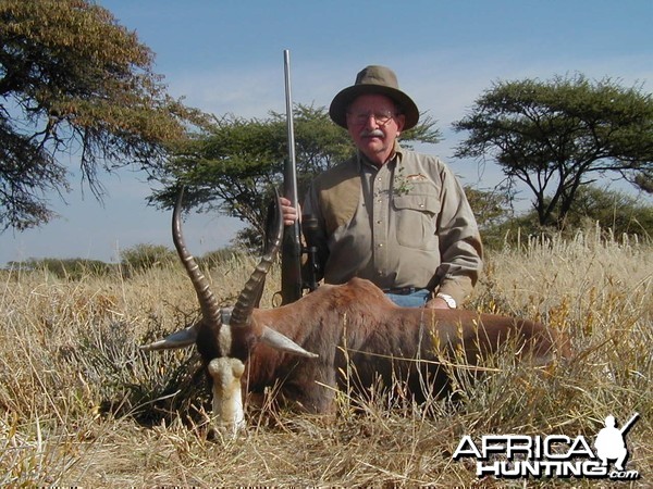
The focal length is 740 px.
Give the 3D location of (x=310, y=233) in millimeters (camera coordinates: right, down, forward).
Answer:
(-105, -76, 4914)

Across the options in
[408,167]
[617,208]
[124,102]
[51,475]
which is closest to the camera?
[51,475]

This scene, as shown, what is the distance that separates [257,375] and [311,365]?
280 mm

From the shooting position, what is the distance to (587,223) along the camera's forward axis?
1377cm

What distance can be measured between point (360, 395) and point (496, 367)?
0.68 metres

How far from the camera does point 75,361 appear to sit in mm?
4219

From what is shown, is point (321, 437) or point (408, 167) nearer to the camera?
point (321, 437)

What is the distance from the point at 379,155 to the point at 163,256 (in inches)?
287

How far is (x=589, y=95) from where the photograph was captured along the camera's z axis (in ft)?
62.9

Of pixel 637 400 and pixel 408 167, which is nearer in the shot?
pixel 637 400

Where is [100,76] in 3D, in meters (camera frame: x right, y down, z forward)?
(-4.55, -3.38, 14.88)

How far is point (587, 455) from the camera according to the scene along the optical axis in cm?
297

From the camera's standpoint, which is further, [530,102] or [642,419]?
[530,102]

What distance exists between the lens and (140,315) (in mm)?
5352

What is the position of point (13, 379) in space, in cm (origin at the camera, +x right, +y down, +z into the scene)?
(-167, 72, 395)

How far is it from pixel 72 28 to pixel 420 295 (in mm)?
11150

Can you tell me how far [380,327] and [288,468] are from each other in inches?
39.3

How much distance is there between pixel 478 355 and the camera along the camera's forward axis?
3.55 meters

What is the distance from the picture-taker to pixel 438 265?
4.75 metres

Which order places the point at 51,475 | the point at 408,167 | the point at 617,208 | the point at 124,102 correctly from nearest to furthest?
the point at 51,475 → the point at 408,167 → the point at 124,102 → the point at 617,208

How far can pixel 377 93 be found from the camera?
4961mm

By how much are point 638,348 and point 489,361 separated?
0.80m

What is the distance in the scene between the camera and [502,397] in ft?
10.6
